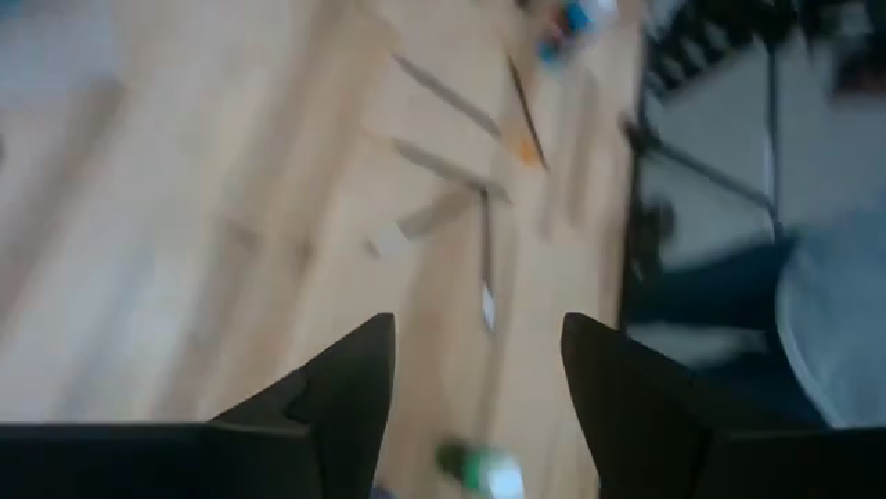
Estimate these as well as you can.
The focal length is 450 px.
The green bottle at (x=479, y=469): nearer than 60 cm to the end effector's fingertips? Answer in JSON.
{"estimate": true}
